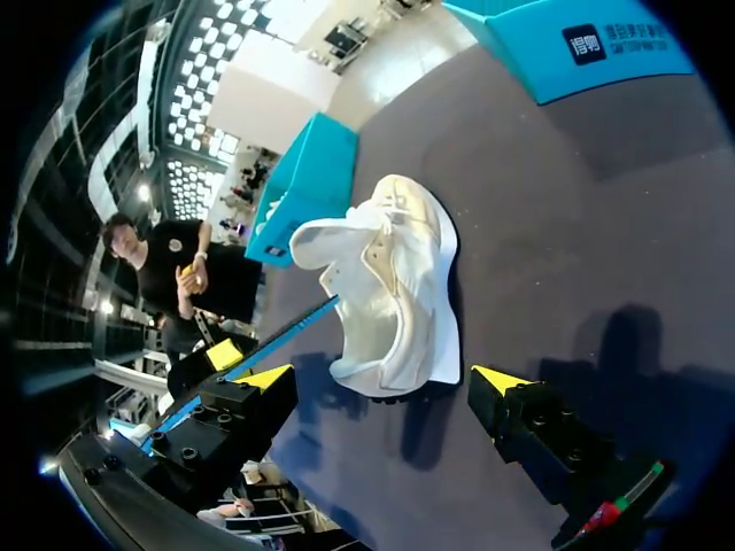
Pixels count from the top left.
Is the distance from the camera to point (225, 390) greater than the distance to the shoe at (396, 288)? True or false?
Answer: False
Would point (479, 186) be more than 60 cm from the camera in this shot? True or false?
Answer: False
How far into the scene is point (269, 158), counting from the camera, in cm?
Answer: 607.9 cm
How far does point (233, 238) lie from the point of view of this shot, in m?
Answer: 5.874 m
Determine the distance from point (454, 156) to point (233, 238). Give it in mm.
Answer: 7169 mm
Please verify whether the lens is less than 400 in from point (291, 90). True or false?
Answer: True
